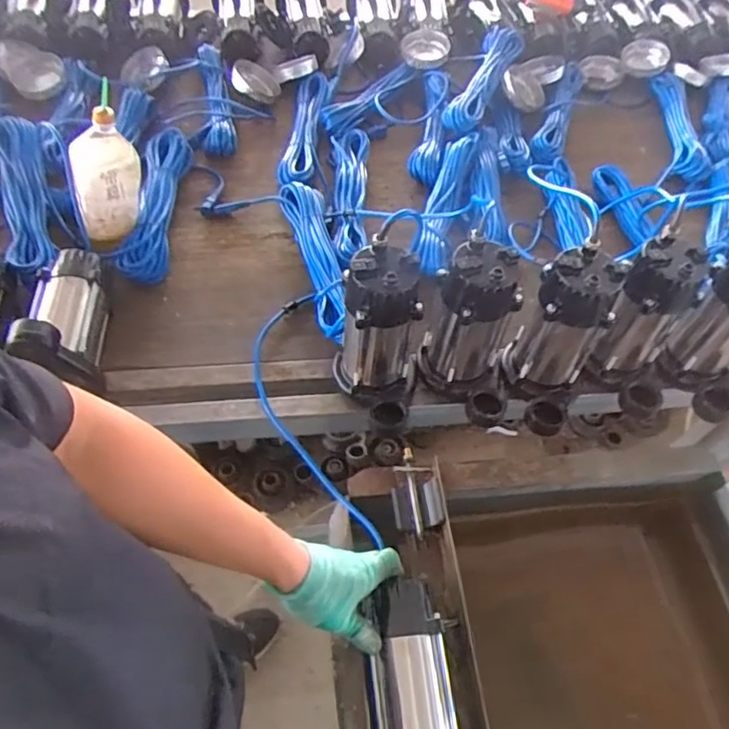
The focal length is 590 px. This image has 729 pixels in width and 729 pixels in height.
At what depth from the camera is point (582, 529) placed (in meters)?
0.977

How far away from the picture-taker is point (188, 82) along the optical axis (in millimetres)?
1178

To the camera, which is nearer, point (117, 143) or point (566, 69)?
point (117, 143)

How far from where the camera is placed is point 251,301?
3.145 ft

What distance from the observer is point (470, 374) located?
848mm

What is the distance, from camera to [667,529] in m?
0.886

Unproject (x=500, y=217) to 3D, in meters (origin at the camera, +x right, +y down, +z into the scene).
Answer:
(0.237, -0.256, 1.025)

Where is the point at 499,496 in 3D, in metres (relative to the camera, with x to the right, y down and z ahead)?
(0.193, 0.188, 0.836)

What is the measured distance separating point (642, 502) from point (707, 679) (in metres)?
0.241

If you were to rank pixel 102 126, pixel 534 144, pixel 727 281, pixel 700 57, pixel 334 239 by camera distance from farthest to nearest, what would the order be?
pixel 700 57 → pixel 534 144 → pixel 334 239 → pixel 102 126 → pixel 727 281

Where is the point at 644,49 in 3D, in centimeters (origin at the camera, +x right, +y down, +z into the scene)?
(63.8, -71.8, 134.0)

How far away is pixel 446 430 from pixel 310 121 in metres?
0.940

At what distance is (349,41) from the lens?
1296 mm

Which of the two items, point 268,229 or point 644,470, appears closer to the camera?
point 644,470

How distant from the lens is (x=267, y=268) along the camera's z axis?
1006 mm

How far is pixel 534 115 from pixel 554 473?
78.6 cm

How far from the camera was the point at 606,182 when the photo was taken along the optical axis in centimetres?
113.0

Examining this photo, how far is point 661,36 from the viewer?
4.436 feet

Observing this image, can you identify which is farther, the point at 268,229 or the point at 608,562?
the point at 268,229

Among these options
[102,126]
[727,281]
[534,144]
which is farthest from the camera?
[534,144]

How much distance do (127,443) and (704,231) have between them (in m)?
1.056

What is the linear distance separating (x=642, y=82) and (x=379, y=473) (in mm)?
1111

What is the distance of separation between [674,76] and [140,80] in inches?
45.23
